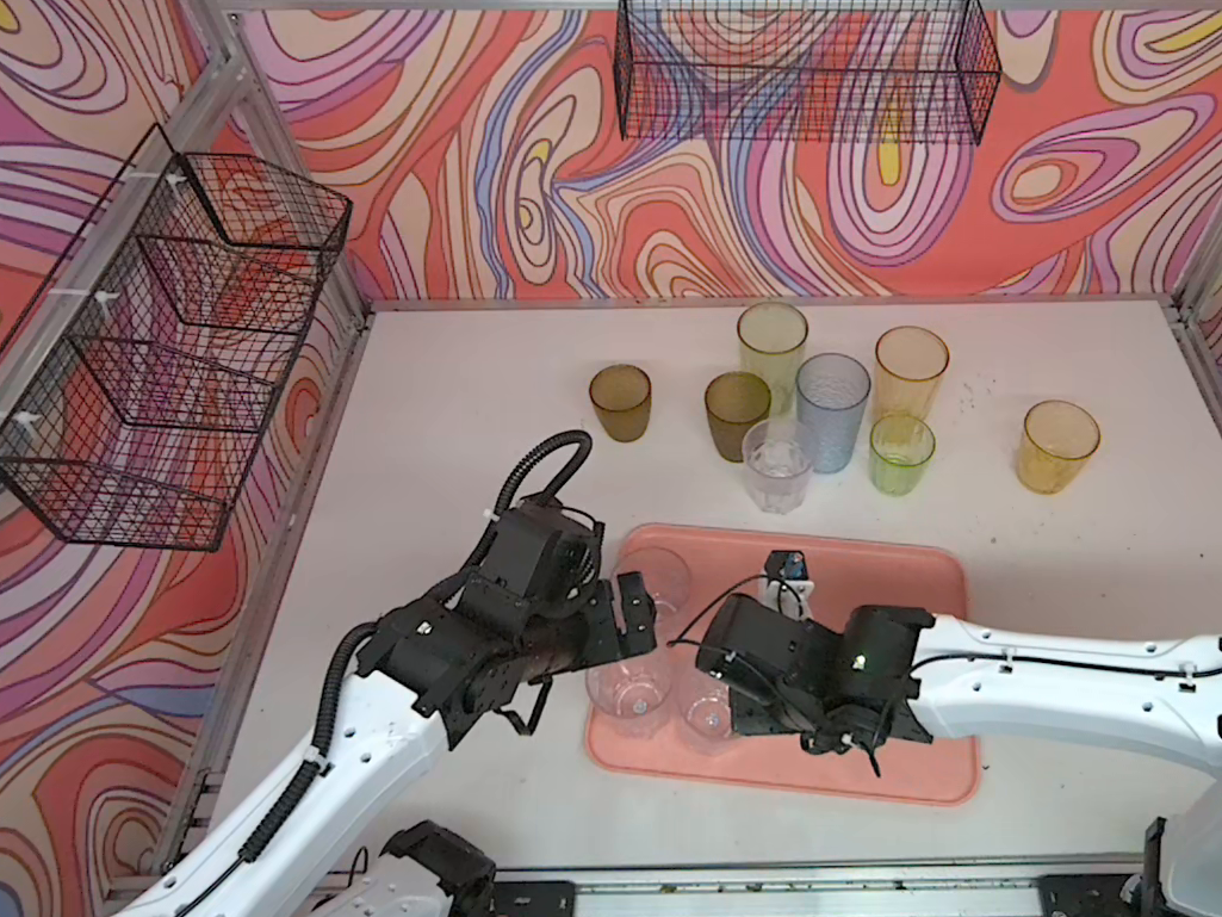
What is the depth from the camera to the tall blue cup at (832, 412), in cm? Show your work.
Edges: (832, 349), (832, 474)
Real size: about 15.0 cm
Apparent size = 474 - 349 = 125 px
Focal length: about 870 px
Depth = focal length * real size / apparent size = 870 * 15.0 / 125 = 104.4 cm
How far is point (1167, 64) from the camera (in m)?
1.007
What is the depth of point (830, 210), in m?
1.167
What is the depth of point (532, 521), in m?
0.602
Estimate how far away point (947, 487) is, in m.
1.041
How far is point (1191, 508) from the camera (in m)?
1.035
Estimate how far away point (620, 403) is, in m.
1.025
